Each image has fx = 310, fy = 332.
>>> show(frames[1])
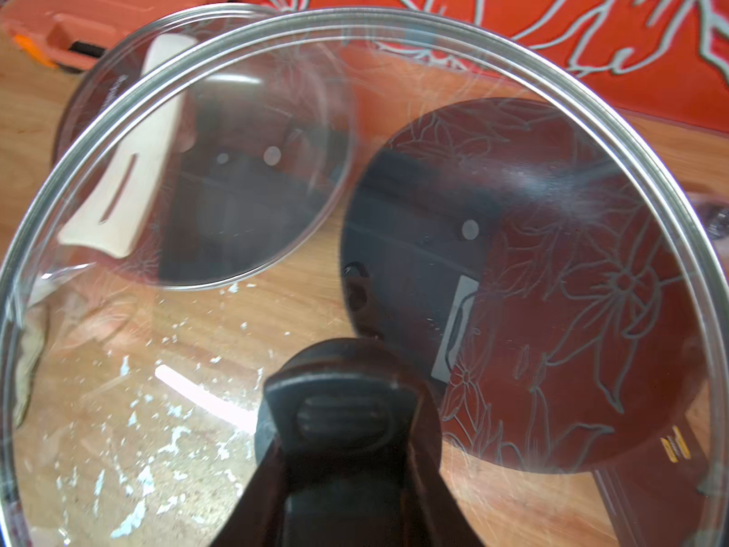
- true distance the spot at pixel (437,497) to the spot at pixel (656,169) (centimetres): 13.1
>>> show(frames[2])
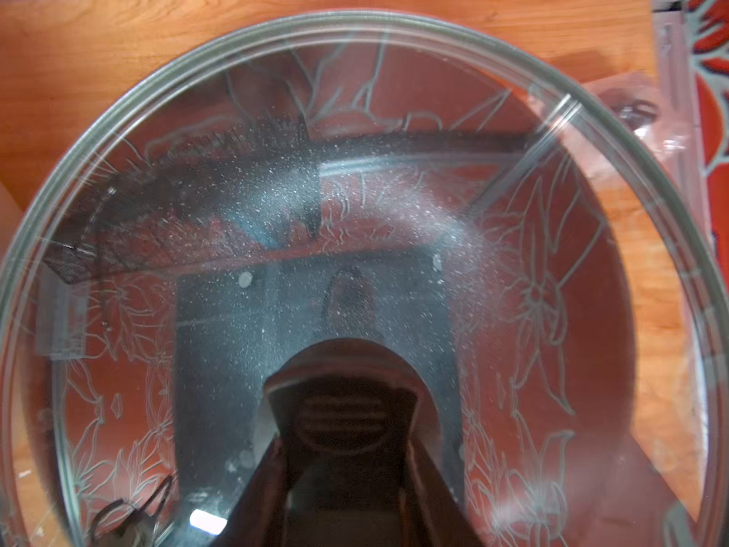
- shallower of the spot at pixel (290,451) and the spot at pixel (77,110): spot at pixel (290,451)
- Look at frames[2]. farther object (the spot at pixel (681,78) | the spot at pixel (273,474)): spot at pixel (681,78)
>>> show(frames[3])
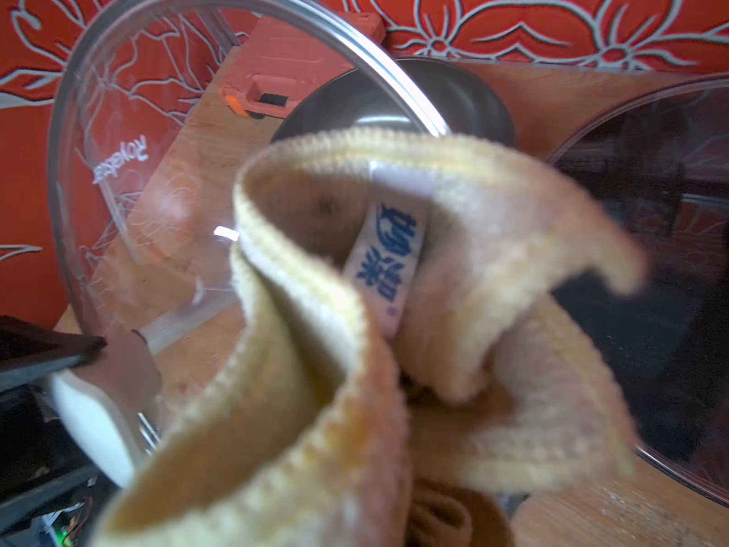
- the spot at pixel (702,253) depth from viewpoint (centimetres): 29.7
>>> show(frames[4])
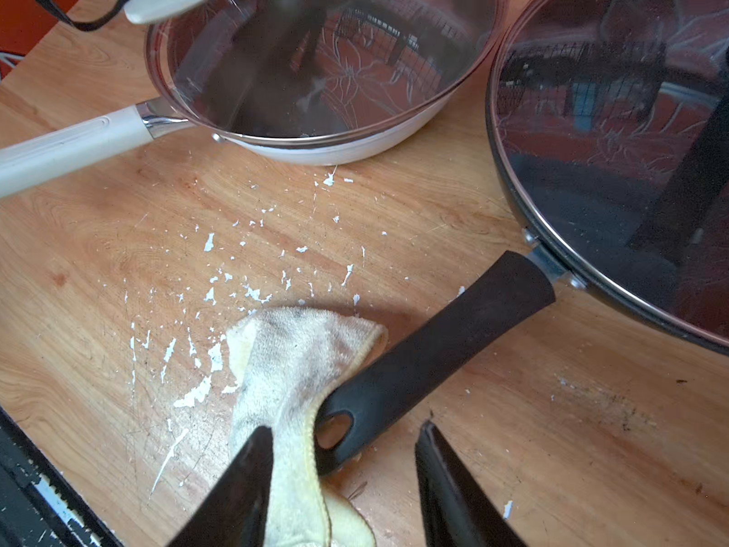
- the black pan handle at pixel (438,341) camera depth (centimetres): 16.3
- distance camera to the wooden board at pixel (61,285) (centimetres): 31.5
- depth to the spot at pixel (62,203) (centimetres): 35.0
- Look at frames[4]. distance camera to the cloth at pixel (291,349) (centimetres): 23.5
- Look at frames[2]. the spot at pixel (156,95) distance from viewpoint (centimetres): 12.7
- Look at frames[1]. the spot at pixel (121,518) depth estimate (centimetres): 29.0
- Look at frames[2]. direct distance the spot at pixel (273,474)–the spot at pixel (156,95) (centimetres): 14.7
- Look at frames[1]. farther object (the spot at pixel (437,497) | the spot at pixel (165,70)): spot at pixel (165,70)
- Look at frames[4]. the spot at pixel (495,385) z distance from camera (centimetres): 25.0
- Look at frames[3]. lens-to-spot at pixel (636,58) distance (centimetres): 39.8
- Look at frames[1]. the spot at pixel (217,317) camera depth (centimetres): 34.1
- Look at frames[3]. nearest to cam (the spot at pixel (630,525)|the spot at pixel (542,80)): spot at pixel (630,525)
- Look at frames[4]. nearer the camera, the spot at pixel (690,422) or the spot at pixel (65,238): spot at pixel (690,422)
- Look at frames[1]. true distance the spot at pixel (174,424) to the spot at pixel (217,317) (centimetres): 11.0
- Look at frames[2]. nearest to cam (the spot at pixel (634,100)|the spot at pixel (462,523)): spot at pixel (462,523)
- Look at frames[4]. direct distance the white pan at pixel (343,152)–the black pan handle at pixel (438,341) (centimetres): 17.3
